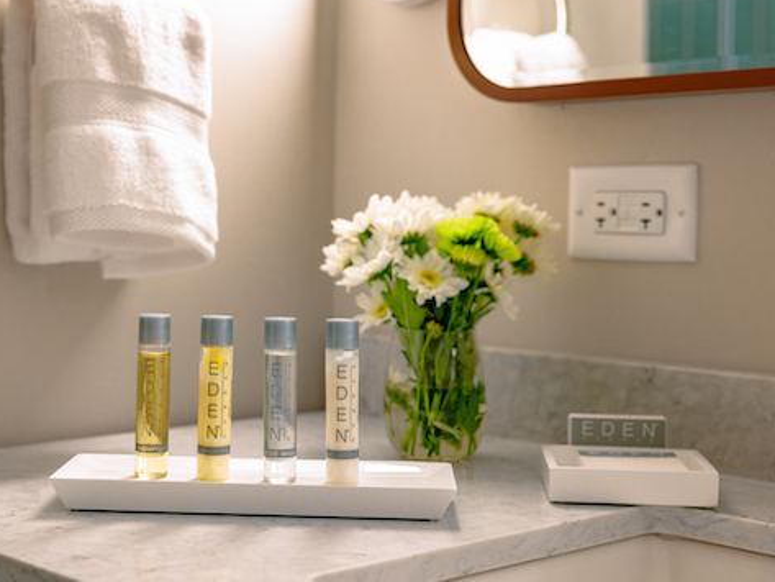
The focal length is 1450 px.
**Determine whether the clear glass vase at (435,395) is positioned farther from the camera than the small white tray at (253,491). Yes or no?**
Yes.

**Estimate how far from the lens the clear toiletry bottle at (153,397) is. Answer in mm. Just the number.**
944

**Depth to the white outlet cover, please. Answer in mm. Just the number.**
1141

